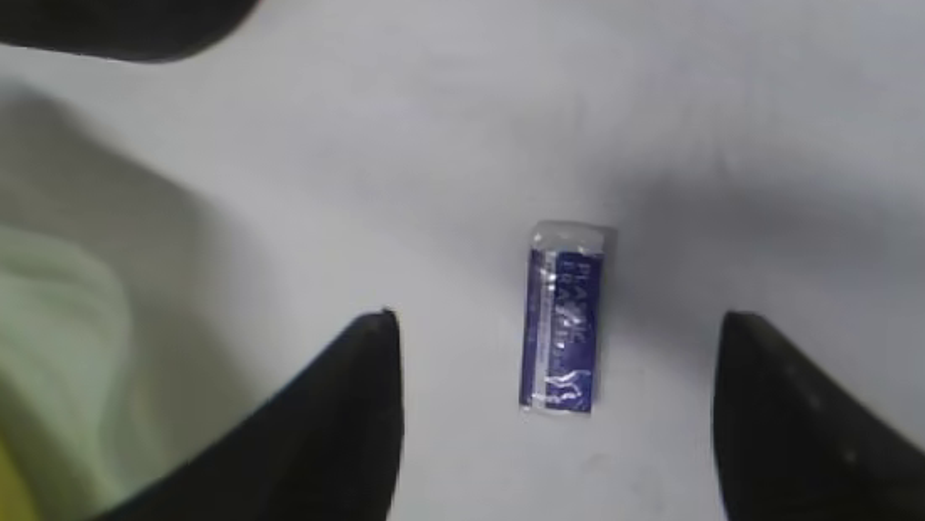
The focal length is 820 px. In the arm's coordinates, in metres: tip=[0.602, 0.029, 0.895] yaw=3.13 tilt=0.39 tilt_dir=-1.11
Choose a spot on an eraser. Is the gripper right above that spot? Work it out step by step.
Eraser: pixel (566, 318)
Spot straight below the gripper: (626, 262)
Gap right in the image ≈ -0.016 m
Gap up in the image ≈ -0.014 m
Image right, in the arm's axes = (cos(yaw), sin(yaw)) = (cos(3.13), sin(3.13)) = (-1.000, 0.012)
Image up, in the arm's axes = (-sin(yaw), cos(yaw)) = (-0.012, -1.000)
Move = gap right × image right + gap up × image up = -0.016 × (-1.000, 0.012) + (-0.014) × (-0.012, -1.000) = (0.016, 0.014) m
Goal = tip + move = (0.602, 0.029) + (0.016, 0.014) = (0.618, 0.043) m
Distance to move = √(0.016² + 0.014²) = 0.021 m
Lined up (within 0.02 m)? 0.021 ≥ 0.02, so no
